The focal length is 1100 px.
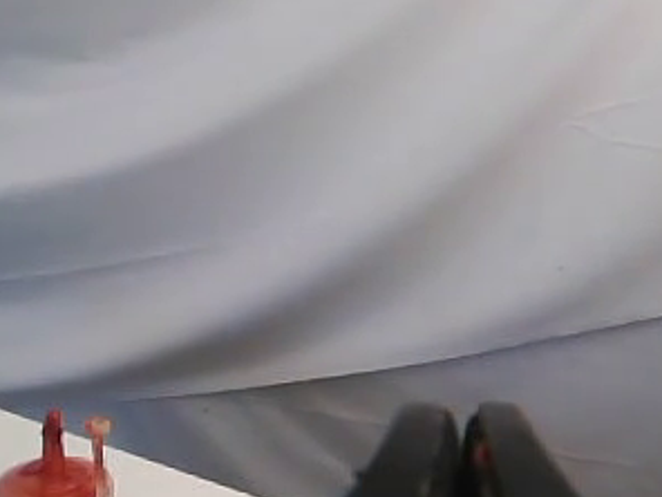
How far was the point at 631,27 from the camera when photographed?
1074 mm

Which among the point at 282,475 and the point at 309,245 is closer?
the point at 309,245

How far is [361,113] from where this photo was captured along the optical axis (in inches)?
47.88

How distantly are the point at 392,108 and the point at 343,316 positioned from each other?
26.6 centimetres

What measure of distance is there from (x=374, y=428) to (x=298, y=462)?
0.398ft

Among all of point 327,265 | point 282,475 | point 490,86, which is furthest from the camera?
point 282,475

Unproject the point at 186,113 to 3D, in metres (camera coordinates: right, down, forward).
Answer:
(-0.166, -0.158, 1.306)

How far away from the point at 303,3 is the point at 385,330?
1.262ft

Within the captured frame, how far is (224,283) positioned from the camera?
135.3 cm

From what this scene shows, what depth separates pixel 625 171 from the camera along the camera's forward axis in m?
1.117

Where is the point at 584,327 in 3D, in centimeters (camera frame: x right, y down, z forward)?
(27.6, 8.7, 118.1)

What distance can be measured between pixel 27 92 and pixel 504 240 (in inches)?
24.68

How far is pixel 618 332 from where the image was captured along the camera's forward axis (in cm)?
117.1

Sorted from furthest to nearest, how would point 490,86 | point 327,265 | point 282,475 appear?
point 282,475, point 327,265, point 490,86

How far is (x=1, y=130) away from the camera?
56.51 inches

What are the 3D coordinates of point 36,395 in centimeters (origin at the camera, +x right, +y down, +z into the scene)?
(-38.8, 19.4, 152.4)

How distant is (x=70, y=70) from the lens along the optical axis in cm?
137.1

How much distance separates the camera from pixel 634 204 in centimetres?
112.1

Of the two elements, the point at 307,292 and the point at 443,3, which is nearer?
the point at 443,3

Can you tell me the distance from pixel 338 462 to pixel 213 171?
0.393 m

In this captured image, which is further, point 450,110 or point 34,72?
point 34,72

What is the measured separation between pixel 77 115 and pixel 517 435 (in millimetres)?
1326

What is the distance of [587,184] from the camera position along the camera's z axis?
1139 mm
